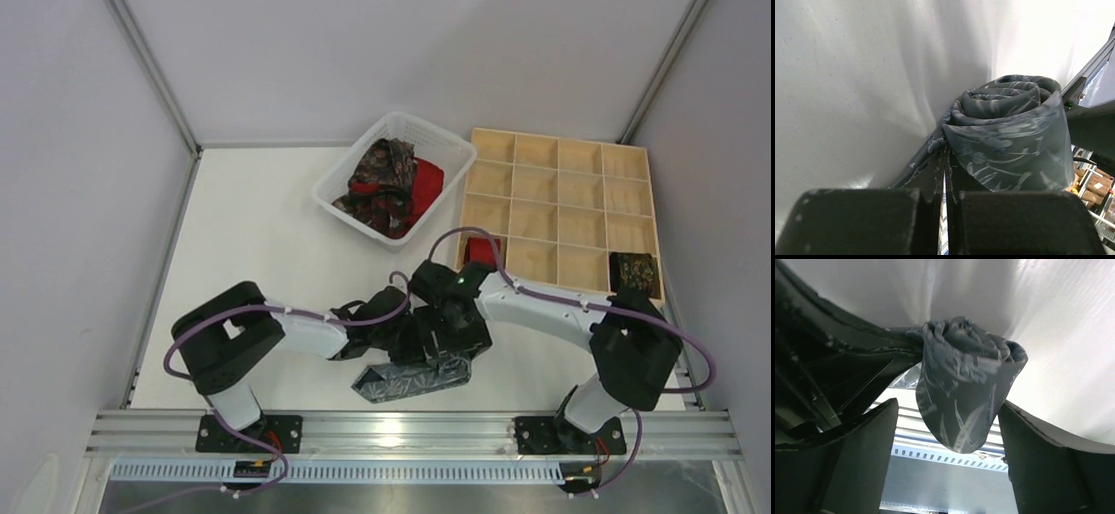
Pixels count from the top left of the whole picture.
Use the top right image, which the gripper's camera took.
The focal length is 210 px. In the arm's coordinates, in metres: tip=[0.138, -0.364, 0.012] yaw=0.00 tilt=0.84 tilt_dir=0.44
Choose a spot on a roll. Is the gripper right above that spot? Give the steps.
Roll: pixel (1009, 122)
Spot straight below the gripper: (941, 150)
Offset right in the picture ≈ 0.005 m
Offset up in the picture ≈ 0.039 m
Picture right, in the arm's axes = (cos(yaw), sin(yaw)) = (cos(0.00), sin(0.00)) = (1.000, 0.000)
Picture up, in the arm's axes = (-sin(yaw), cos(yaw)) = (0.000, 1.000)
Move = offset right × picture right + offset up × picture up = 0.005 × (1.000, 0.000) + 0.039 × (0.000, 1.000) = (0.005, 0.039) m
New position = tip + move = (0.138, -0.364) + (0.005, 0.039) = (0.143, -0.325) m
Distance to move = √(0.005² + 0.039²) = 0.039 m
Lined up (within 0.02 m)? 0.039 ≥ 0.02, so no
